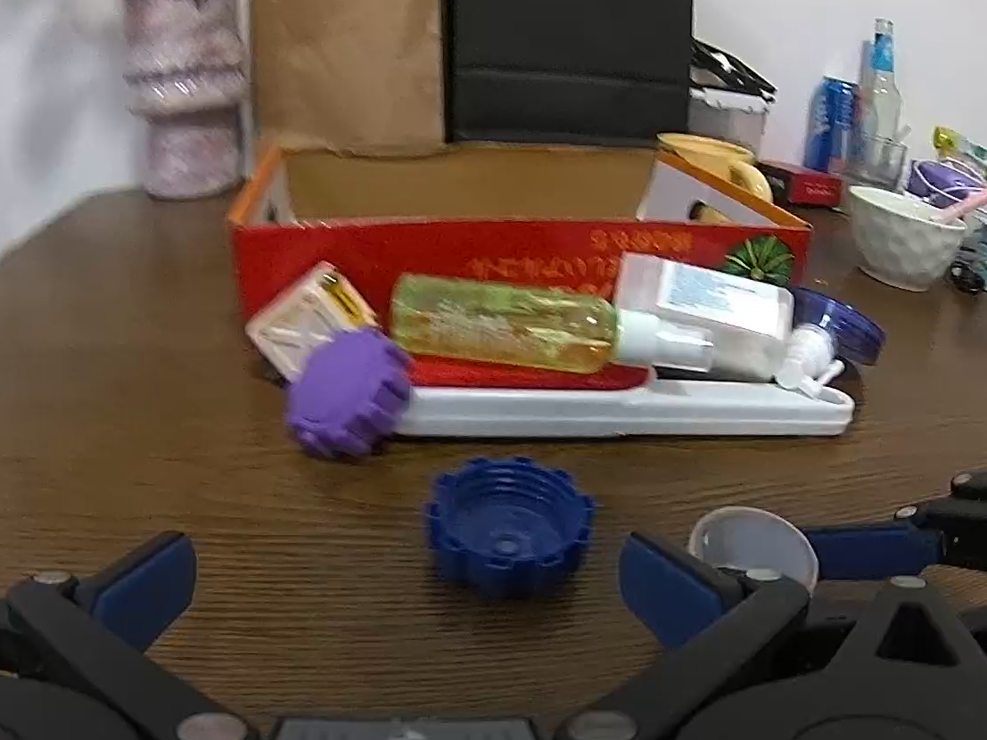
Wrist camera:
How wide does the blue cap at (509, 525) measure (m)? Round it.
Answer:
Around 0.05 m, I'd say.
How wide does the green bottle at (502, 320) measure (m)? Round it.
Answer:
Around 0.03 m, I'd say.
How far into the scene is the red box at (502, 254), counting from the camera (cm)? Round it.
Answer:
I'd estimate 33 cm.
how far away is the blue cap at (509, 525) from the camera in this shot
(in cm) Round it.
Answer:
I'd say 22 cm.
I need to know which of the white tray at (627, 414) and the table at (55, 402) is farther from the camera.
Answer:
The table, by depth.
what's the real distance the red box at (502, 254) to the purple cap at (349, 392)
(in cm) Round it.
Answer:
I'd say 12 cm.
